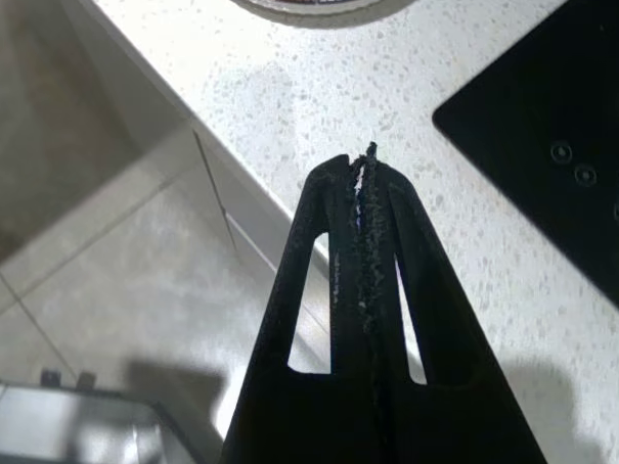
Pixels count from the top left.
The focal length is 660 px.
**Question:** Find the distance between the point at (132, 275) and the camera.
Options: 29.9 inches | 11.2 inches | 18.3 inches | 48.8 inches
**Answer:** 48.8 inches

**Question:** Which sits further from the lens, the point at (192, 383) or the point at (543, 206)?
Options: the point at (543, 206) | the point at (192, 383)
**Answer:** the point at (192, 383)

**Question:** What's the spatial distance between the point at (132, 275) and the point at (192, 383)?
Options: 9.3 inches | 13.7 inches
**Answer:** 9.3 inches

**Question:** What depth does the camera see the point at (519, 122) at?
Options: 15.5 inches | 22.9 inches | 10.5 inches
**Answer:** 15.5 inches

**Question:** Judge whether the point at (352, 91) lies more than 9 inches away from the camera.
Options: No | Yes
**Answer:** Yes

